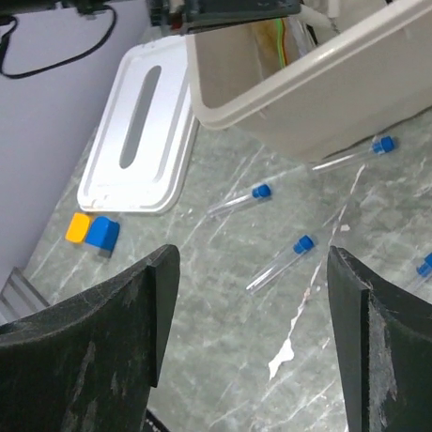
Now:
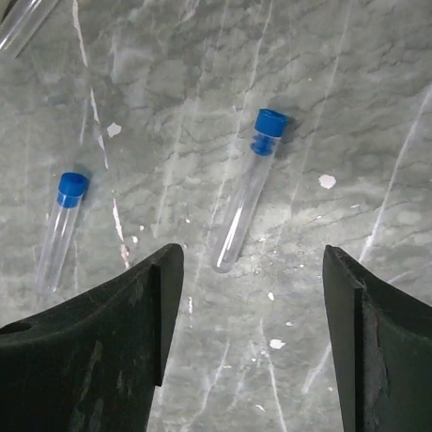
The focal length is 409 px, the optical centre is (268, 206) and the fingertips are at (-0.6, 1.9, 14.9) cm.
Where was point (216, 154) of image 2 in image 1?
[393, 265]
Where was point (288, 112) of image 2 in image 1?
out of view
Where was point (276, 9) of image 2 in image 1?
out of view
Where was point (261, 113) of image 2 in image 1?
[431, 254]
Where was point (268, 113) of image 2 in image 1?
out of view
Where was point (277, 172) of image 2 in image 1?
[423, 290]
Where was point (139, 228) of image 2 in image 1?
[324, 283]
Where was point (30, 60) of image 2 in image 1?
[324, 179]
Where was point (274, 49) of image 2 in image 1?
out of view
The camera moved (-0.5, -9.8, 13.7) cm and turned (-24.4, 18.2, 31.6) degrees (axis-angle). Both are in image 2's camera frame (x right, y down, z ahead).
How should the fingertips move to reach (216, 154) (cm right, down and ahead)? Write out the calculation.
Same point in image 1: (393, 265)
Lens distortion: small
Without the rotation = (393, 265) rotated by (24.4, -18.2, -31.6) degrees = (231, 55)
Shift in y = 55 - 154 = -99 px
Pixels from centre = 55 - 206 = -151 px
Depth = (focal length * move down - pixels from centre * move ahead) / shift = (409 * (-9.8) - (-151) * 13.7) / (-99) = (-4008.2 - (-2068.7)) / (-99) = -1939.5 / (-99) = 19.6 cm
Right of the camera = (x - centre x) * depth / focal length = (216 - 268) * 19.6 / 409 = -2.5 cm
Down from the camera = (y - centre y) * depth / focal length = (154 - 206) * 19.6 / 409 = -2.5 cm
From the fingertips = (right, down, depth) - fingertips = (-2.5, -2.5, 19.6) - (-0.6, 1.9, 14.9) = (-1.9, -4.4, 4.7) cm
Would the fingertips close on that exact spot? no
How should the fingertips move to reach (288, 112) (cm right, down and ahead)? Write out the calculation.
Same point in image 1: out of view, so can't triangulate
Estimated depth ~ 18.2 cm
Right of the camera = (x - centre x) * depth / focal length = (288 - 268) * 18.2 / 409 = 0.9 cm
Down from the camera = (y - centre y) * depth / focal length = (112 - 206) * 18.2 / 409 = -4.2 cm
From the fingertips = (right, down, depth) - fingertips = (0.9, -4.2, 18.2) - (-0.6, 1.9, 14.9) = (1.5, -6.1, 3.3) cm
Would the fingertips close on that exact spot? no
